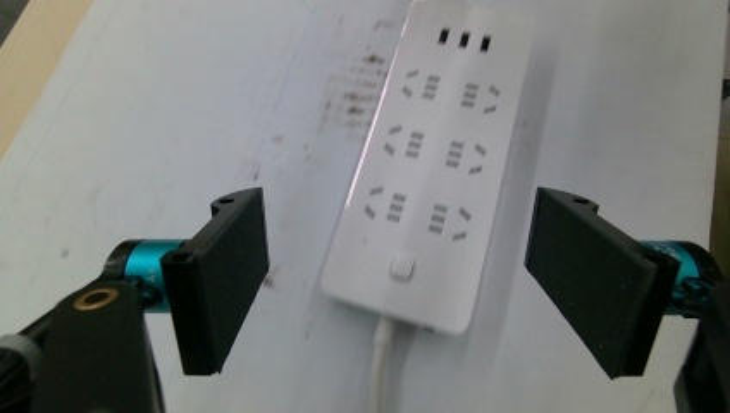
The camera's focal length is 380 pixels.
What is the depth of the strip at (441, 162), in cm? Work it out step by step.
Real span ≈ 8.5 cm
Edges: (367, 141), (501, 180)
Apparent span = √((501 - 367)² + (180 - 141)²) = 140 px
Distance from the camera = focal length · real span / apparent span = 380 · 8.5 / 140 = 23.1 cm
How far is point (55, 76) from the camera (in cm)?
31.3
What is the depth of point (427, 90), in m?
0.24
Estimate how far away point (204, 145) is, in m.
0.28
